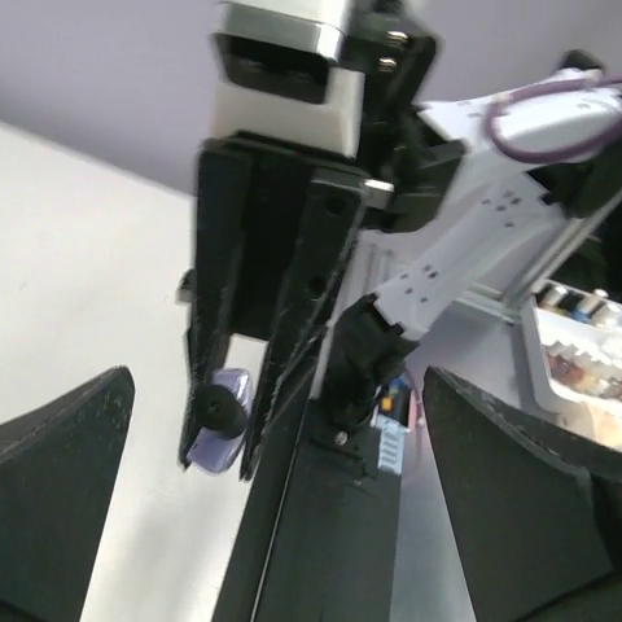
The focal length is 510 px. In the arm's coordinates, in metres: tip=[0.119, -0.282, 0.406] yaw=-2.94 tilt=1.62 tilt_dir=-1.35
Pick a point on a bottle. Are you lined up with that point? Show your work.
Bottle: pixel (213, 454)
Spot straight below the gripper: below the picture
Gap right in the picture: about -0.009 m
Gap up in the picture: about 0.004 m
Picture right, in the arm's axes = (cos(yaw), sin(yaw)) = (cos(-2.94), sin(-2.94)) = (-0.980, -0.200)
Picture up, in the arm's axes = (-sin(yaw), cos(yaw)) = (0.200, -0.980)
Move = gap right * picture right + gap up * picture up = -0.009 * (-0.980, -0.200) + 0.004 * (0.200, -0.980) = (0.010, -0.002) m
Goal = tip + move = (0.119, -0.282) + (0.010, -0.002) = (0.129, -0.284) m
Distance to move = sqrt(0.010^2 + (-0.002)^2) = 0.010 m
Lined up (within 0.02 m)? 0.010 < 0.02, so yes
